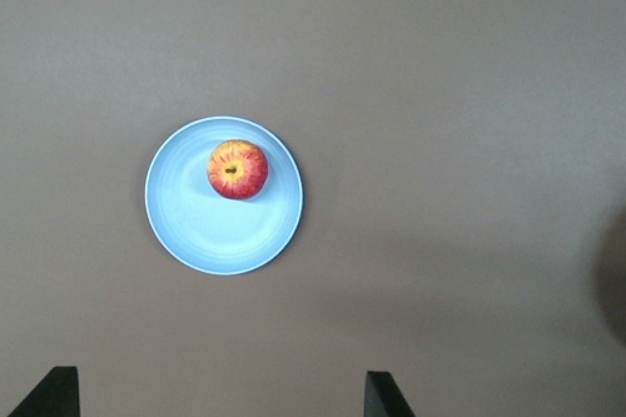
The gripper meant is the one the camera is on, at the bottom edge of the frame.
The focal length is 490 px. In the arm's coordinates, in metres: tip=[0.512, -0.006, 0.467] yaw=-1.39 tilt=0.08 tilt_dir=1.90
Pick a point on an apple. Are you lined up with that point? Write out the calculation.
Apple: pixel (237, 165)
Going straight down, the gripper lands at: (273, 228)
Error right in the image ~ -0.040 m
Error up in the image ~ 0.081 m
Image right, in the arm's axes = (cos(yaw), sin(yaw)) = (cos(-1.39), sin(-1.39)) = (0.180, -0.984)
Image up, in the arm's axes = (-sin(yaw), cos(yaw)) = (0.984, 0.180)
Move = error right * image right + error up * image up = -0.040 * (0.180, -0.984) + 0.081 * (0.984, 0.180) = (0.073, 0.054) m
Target = tip + move = (0.512, -0.006) + (0.073, 0.054) = (0.585, 0.048) m
Distance to move = sqrt(0.073**2 + 0.054**2) = 0.091 m
Lined up (within 0.02 m)? 0.091 >= 0.02, so no
